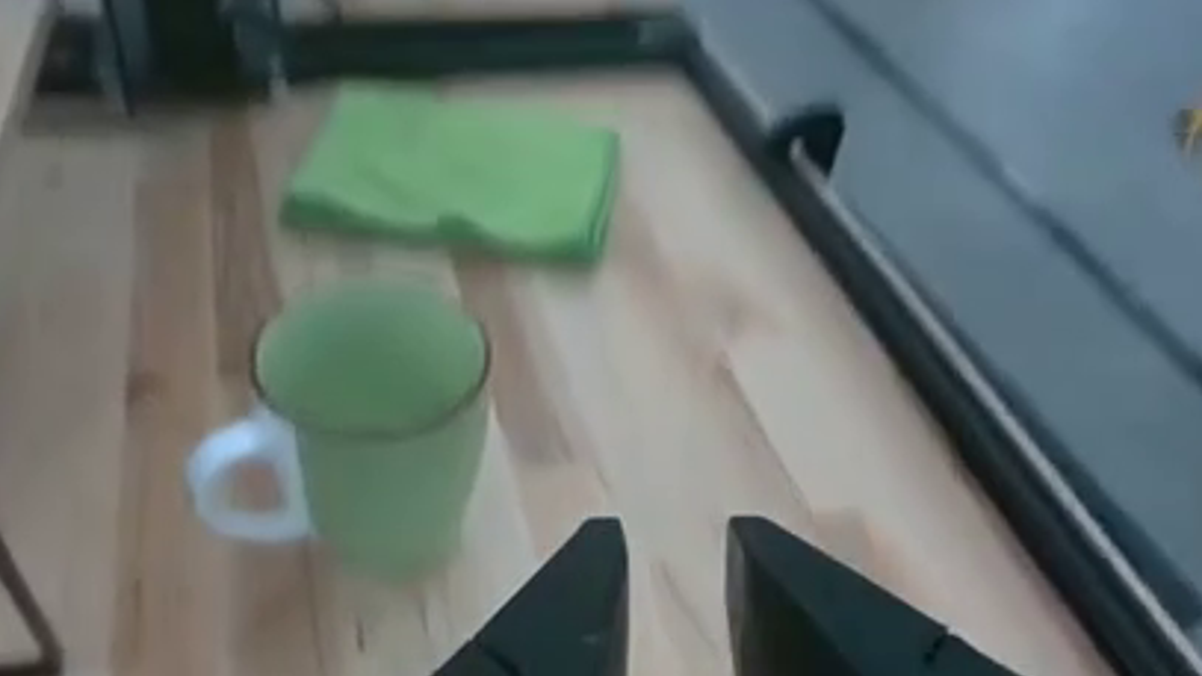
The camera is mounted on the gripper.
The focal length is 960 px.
- Do you know how wide the green mug is? Round it.
- Roughly 3 inches
- the depth at the green mug? Round it.
- Roughly 16 inches
- How much distance separates the camera from the green cloth? Round it.
- Roughly 24 inches
